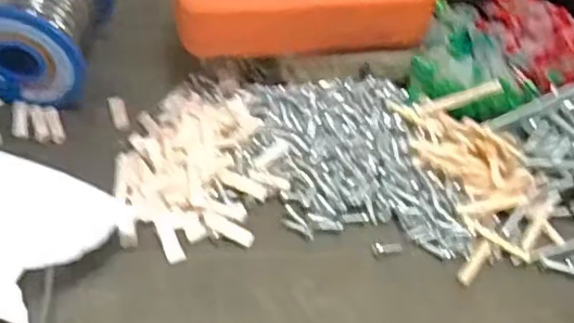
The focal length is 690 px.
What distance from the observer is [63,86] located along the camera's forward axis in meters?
0.34

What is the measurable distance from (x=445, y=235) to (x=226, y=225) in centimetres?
10.2

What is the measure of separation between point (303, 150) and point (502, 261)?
108mm

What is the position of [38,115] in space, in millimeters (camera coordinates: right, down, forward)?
(-127, -24, 353)

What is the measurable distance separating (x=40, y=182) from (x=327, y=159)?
13.4 cm

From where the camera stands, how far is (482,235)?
32.6cm

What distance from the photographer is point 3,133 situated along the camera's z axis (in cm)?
34.9

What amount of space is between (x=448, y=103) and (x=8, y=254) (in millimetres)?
217

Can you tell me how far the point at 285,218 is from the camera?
0.33m

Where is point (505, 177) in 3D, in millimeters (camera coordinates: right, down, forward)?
(105, 8, 337)

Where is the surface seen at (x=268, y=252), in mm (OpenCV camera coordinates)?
(-8, 41, 316)

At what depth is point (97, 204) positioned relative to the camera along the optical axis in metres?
0.29

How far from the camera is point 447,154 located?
1.115 ft

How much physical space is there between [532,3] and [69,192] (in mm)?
262

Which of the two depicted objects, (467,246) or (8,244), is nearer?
(8,244)

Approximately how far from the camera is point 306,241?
322 millimetres

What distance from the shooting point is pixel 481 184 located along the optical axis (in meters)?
0.34

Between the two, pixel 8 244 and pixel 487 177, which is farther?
pixel 487 177

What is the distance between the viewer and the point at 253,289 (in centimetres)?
30.4

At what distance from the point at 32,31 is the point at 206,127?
93 millimetres
